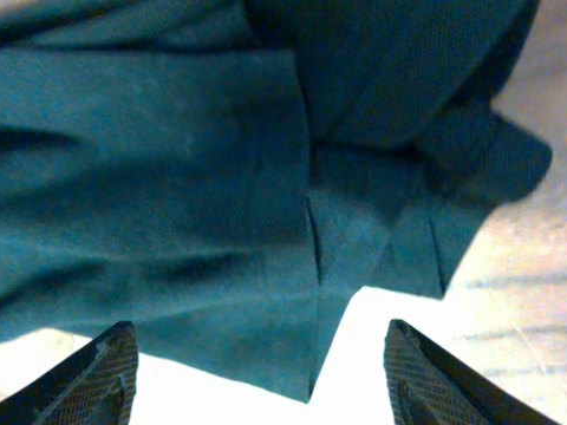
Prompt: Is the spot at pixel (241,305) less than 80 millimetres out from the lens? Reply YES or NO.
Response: NO

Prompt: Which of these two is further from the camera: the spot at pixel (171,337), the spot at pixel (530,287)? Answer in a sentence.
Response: For the spot at pixel (171,337) versus the spot at pixel (530,287), the deeper object is the spot at pixel (171,337).

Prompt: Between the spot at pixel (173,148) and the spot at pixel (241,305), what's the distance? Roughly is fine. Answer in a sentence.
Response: The Euclidean distance from the spot at pixel (173,148) to the spot at pixel (241,305) measures 67 millimetres.

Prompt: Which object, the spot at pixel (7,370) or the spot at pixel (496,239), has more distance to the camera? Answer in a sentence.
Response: As for the spot at pixel (7,370) and the spot at pixel (496,239), the farther away is the spot at pixel (7,370).

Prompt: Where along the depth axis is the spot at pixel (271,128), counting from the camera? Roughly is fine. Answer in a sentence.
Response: The camera sees the spot at pixel (271,128) at a depth of 129 millimetres.

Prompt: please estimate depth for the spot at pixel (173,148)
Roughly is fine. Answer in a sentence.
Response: From the lens, the spot at pixel (173,148) is about 134 millimetres away.

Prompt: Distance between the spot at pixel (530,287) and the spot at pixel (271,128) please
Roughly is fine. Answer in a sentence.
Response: As the crow flies, the spot at pixel (530,287) to the spot at pixel (271,128) is 107 millimetres.

